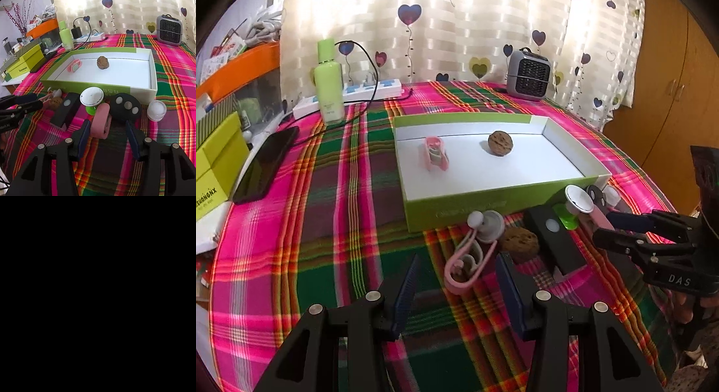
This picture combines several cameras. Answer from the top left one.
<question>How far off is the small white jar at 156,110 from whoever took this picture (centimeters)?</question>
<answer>11.8 centimeters</answer>
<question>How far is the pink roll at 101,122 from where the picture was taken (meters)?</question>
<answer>0.114 meters</answer>
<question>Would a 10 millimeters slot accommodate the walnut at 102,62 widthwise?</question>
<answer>no</answer>
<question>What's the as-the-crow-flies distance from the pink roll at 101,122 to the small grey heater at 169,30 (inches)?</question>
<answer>16.9 inches</answer>
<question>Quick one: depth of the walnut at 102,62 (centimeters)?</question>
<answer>21.0 centimeters</answer>
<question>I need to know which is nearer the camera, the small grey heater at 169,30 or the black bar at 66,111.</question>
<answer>the black bar</answer>
